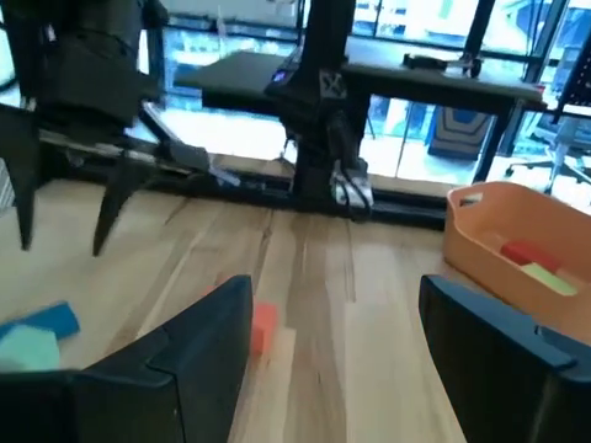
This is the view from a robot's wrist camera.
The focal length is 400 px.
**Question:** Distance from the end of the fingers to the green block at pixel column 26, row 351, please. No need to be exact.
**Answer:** about 26 cm

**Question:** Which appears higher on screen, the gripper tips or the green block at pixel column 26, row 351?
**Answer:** the gripper tips

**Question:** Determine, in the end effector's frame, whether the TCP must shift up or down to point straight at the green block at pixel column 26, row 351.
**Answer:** down

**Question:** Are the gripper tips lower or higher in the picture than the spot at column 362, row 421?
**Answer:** higher

